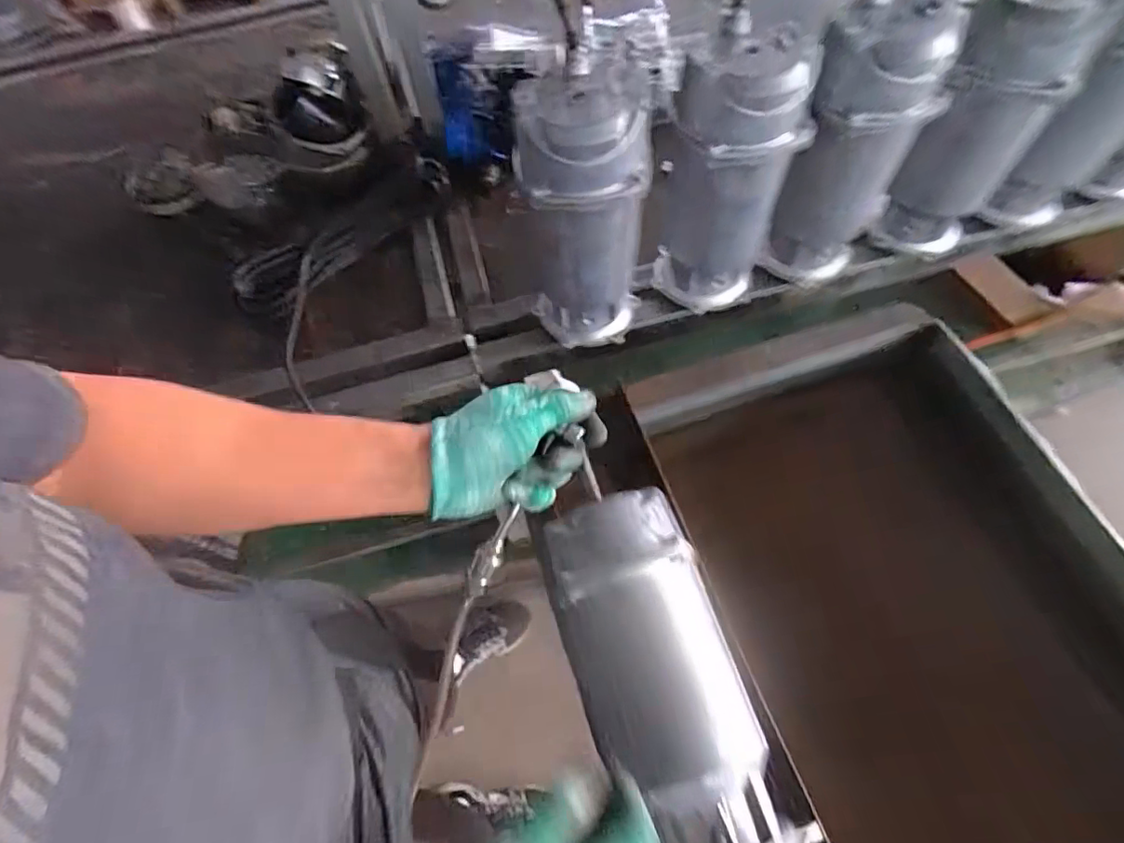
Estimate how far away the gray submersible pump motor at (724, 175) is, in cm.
62.5
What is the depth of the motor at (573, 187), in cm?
60.8
